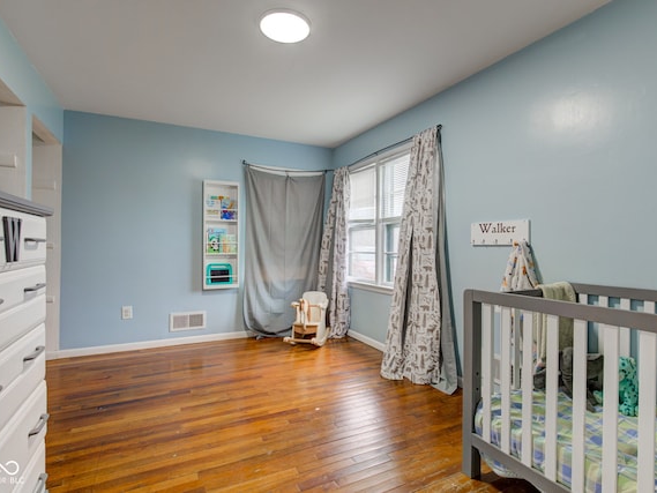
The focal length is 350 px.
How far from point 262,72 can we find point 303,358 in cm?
244

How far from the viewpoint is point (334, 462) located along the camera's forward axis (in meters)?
1.73

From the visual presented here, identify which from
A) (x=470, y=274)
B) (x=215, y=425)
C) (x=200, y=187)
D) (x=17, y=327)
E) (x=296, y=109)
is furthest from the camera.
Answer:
(x=200, y=187)

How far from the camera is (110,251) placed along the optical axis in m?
3.50

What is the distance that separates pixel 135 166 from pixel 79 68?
45.5 inches

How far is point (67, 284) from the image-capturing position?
11.0ft

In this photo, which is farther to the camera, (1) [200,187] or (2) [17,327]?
(1) [200,187]

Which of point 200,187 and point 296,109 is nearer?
point 296,109

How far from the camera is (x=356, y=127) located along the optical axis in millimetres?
3666

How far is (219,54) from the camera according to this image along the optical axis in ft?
7.53

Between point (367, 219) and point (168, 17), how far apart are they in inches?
97.3

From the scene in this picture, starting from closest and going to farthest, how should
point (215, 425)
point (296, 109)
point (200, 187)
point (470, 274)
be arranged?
point (215, 425) → point (470, 274) → point (296, 109) → point (200, 187)

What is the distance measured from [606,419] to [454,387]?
60.2 inches

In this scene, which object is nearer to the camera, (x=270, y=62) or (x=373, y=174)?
(x=270, y=62)

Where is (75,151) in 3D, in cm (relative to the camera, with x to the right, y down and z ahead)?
(-236, -89, 337)

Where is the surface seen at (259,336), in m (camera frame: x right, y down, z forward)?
(-0.78, 1.02, 4.00)

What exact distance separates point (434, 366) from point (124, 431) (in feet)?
6.76

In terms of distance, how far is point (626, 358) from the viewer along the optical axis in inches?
61.5

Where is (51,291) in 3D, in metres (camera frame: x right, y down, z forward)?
(-2.52, 0.41, 3.29)

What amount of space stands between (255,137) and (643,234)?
3582mm

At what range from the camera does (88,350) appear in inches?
134

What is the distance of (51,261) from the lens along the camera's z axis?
10.7 ft

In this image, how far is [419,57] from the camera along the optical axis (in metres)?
2.26
